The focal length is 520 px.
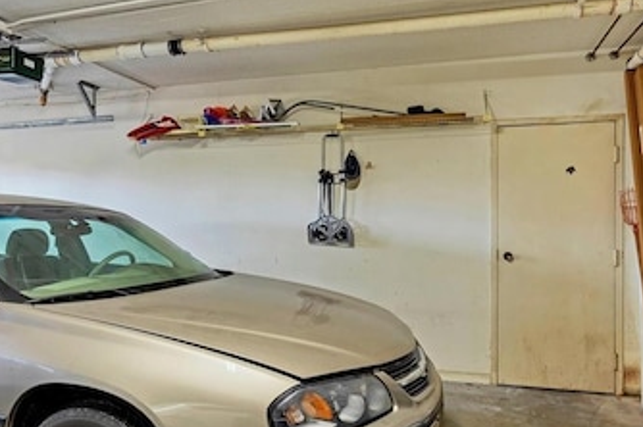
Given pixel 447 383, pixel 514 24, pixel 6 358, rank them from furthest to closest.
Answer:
pixel 447 383
pixel 514 24
pixel 6 358

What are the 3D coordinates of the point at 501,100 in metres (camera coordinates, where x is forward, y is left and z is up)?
(4.21, -1.39, 0.86)

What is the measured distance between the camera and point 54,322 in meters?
1.60

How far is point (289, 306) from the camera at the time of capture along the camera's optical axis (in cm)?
201

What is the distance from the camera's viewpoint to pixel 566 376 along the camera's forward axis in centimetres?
393

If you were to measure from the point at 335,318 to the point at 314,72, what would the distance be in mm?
3006

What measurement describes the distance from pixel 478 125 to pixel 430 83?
525 millimetres

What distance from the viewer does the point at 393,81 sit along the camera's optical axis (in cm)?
440

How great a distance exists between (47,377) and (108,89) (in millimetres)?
4088

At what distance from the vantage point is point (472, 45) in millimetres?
3862

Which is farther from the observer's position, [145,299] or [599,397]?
[599,397]

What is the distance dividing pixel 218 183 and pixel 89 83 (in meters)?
1.51

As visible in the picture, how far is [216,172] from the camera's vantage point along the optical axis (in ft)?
15.7

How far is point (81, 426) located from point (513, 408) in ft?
9.53

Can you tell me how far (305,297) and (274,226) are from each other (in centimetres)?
241

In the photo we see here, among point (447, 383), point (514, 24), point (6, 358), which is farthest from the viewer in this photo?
point (447, 383)

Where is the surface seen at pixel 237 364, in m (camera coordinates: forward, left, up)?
(1.43, 0.24, -0.43)

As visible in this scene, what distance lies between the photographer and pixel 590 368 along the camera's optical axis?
3.90 m

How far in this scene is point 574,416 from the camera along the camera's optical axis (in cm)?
335

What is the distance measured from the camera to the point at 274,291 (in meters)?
2.26

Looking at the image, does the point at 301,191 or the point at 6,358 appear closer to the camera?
the point at 6,358

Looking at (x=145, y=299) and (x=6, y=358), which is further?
(x=145, y=299)

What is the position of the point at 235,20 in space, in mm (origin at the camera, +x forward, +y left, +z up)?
(3428, 555, 1218)
